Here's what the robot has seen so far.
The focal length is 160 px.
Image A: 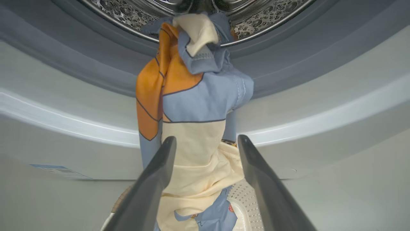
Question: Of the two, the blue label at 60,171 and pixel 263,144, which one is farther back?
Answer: blue label at 60,171

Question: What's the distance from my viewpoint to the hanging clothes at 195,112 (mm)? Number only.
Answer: 126

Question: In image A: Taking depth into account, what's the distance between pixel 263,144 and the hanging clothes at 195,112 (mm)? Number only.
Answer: 115

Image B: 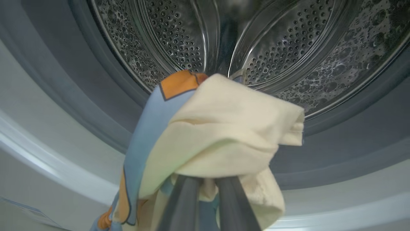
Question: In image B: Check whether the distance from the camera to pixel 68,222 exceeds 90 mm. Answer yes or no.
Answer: Yes

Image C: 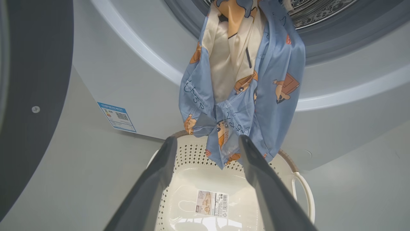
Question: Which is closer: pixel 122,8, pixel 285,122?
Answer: pixel 122,8

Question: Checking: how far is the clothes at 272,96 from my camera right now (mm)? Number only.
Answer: 224

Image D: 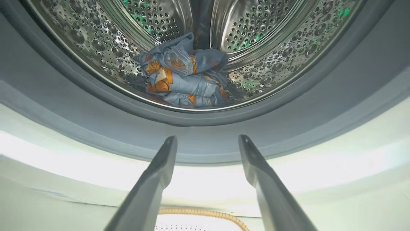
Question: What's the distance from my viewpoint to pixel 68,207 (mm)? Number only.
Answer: 309

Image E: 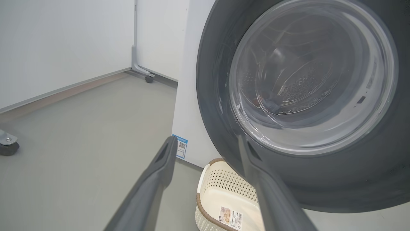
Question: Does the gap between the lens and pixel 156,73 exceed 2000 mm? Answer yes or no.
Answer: No

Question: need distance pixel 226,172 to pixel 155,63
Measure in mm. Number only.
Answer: 921

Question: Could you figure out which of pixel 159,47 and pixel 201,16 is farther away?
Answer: pixel 159,47

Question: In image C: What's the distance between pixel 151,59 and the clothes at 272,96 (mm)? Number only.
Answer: 191

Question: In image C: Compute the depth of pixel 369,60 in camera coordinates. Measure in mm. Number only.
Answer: 194

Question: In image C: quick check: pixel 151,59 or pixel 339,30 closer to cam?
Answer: pixel 339,30

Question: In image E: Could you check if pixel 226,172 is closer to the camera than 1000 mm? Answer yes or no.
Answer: Yes

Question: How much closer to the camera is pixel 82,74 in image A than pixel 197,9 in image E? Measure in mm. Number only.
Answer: 218

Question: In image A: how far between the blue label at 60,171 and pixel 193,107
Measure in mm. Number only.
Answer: 356

